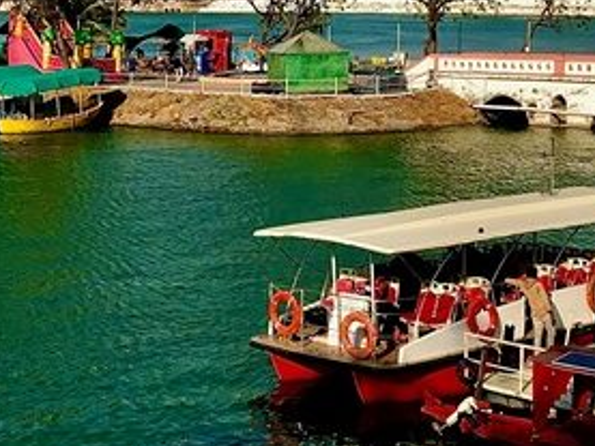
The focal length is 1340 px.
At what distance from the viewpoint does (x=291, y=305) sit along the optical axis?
96.1 ft

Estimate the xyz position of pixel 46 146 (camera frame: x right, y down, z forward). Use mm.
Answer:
(-13388, -4091, 70427)

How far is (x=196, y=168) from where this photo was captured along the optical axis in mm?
62756

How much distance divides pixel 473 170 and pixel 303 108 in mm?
15930

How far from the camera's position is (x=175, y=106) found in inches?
3102

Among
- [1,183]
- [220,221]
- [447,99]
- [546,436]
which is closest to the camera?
[546,436]

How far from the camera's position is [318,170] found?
6231 cm

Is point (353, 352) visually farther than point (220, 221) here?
No

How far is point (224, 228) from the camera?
158ft

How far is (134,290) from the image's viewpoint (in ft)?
127

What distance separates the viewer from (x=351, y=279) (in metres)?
29.5

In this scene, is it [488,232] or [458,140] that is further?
[458,140]

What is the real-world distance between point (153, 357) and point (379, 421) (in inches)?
269

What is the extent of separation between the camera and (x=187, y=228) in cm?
4809

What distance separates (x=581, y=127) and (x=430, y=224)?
167ft

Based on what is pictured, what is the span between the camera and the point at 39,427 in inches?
1068

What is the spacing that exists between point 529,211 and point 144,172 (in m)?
32.8

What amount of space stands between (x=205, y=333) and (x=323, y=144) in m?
37.5

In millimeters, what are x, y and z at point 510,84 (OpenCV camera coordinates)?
(12242, -8069, 80471)

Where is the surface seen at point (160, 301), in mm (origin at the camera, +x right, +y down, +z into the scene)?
(-3872, 2211, 37504)

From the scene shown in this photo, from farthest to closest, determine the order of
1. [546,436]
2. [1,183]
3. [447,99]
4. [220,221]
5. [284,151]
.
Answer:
[447,99] → [284,151] → [1,183] → [220,221] → [546,436]

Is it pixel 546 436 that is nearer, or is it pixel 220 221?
pixel 546 436

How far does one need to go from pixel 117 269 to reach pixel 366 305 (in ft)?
48.4
